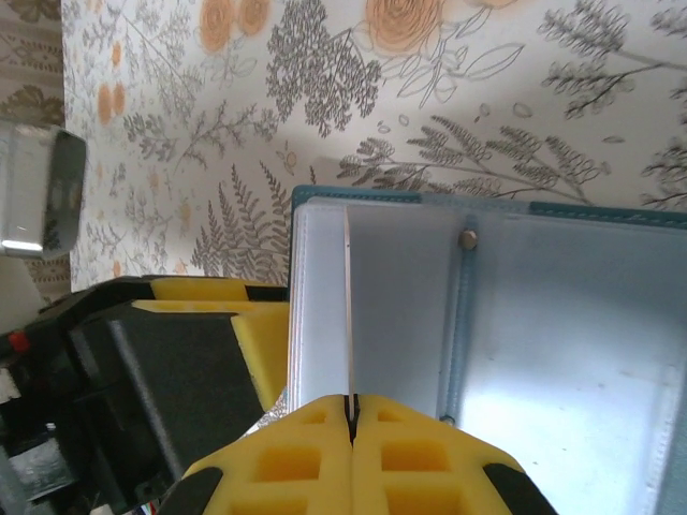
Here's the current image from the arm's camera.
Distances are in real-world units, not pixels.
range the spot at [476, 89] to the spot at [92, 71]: 43 centimeters.
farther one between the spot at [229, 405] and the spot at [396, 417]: The spot at [229, 405].
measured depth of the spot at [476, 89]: 15 centimeters.
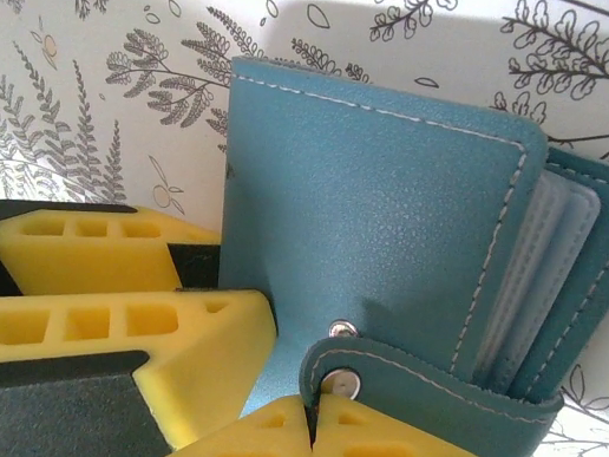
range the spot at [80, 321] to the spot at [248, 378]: 4 centimeters.
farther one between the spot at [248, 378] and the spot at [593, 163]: The spot at [248, 378].
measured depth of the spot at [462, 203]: 8 centimeters.
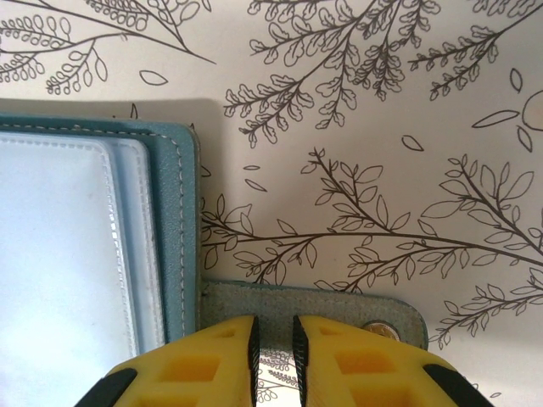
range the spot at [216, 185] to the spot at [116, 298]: 4 centimeters.
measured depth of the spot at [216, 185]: 8 centimeters.
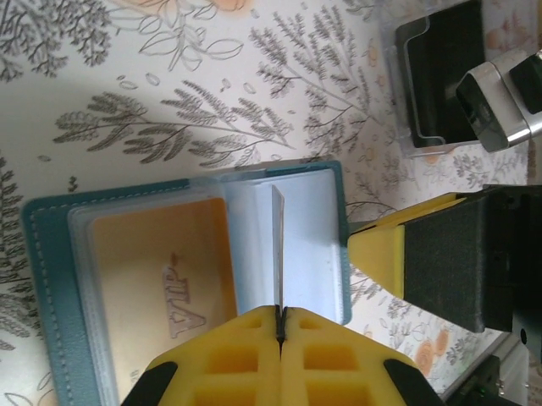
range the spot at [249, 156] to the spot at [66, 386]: 11 centimeters.
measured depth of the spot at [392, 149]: 25 centimeters.
